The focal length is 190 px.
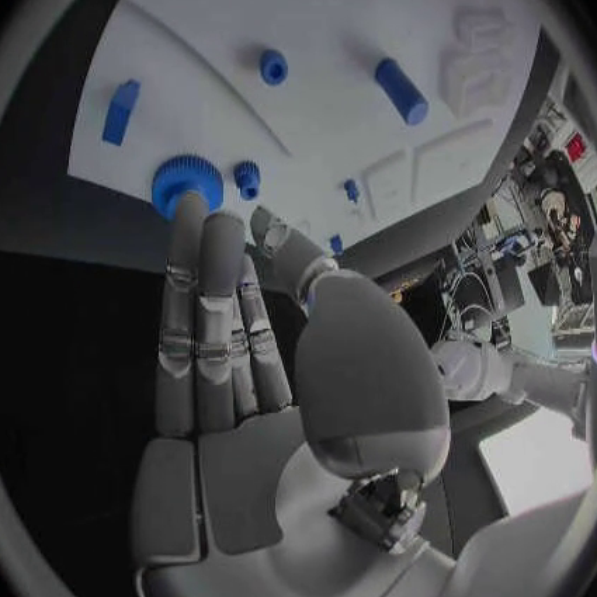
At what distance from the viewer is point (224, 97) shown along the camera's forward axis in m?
0.085

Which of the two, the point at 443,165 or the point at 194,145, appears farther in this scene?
the point at 443,165

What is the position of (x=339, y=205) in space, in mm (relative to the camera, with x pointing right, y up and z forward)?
(52, 94, 227)

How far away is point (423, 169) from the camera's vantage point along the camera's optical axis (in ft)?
0.606

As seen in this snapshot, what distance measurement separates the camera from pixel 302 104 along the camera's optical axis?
100mm

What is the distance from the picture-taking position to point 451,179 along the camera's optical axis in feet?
0.683

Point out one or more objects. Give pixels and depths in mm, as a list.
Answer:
- small blue peg (249,177): 134 mm
- gear (186,183): 120 mm

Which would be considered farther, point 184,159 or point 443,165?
point 443,165

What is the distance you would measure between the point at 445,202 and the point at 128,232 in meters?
0.483

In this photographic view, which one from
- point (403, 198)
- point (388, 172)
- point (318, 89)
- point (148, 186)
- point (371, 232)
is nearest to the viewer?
point (318, 89)

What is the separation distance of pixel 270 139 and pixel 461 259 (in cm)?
133.9

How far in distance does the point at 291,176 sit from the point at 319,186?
0.036m

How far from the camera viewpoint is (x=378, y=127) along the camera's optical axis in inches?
5.02

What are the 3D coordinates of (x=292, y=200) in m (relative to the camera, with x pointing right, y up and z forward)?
(-0.006, 0.085, 0.196)

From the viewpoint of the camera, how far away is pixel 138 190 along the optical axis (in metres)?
0.114

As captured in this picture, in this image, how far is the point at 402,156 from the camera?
16.1 cm

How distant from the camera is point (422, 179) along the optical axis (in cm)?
20.3
